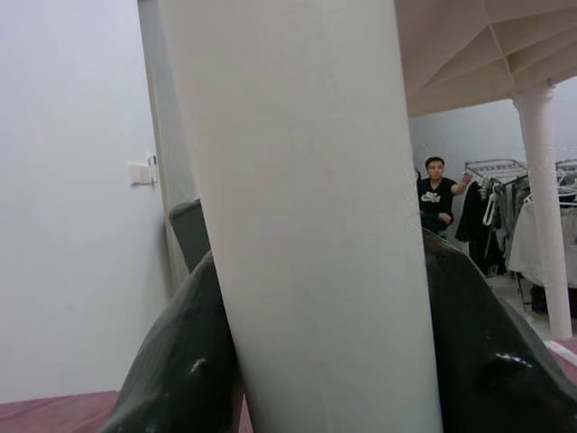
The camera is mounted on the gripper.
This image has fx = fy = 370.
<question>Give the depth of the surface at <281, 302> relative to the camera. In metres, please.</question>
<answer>0.06 m</answer>
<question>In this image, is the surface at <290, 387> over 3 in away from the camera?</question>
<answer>no</answer>
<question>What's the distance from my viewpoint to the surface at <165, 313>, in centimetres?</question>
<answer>7 cm</answer>
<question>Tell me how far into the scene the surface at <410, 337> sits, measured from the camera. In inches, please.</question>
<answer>2 in</answer>
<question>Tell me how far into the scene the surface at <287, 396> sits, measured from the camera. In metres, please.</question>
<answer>0.06 m</answer>
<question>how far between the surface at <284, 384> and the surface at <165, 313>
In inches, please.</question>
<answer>1 in</answer>
